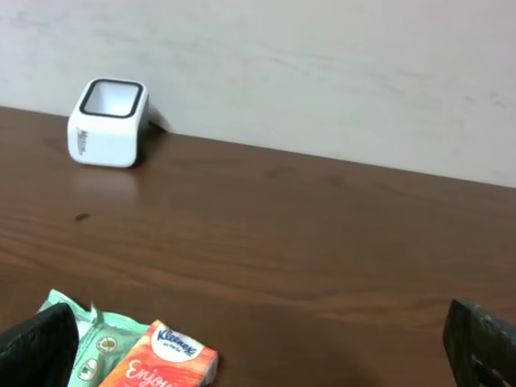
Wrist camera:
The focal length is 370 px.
Prompt: The small orange tissue packet at x=163, y=372: how far in front of the fingers, along the direction the hand points (centimetres)? Roughly is fine. Answer in JSON.
Response: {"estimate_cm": 8}

Prompt: Which side would I find the pale teal foil packet at x=108, y=332 on relative to my fingers, left or right? Answer in JSON.
Response: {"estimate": "left"}

Prompt: Moving forward 20 cm along where it's aimed, does the hand stay short of the pale teal foil packet at x=108, y=332? Answer in JSON.
Response: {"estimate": false}

Prompt: Compute the lateral displacement of the small orange tissue packet at x=163, y=372 from the center of the fingertips. Give it in centimetres. Roughly is fine. Answer in JSON. Use signs: + is left.
Response: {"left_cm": 5}

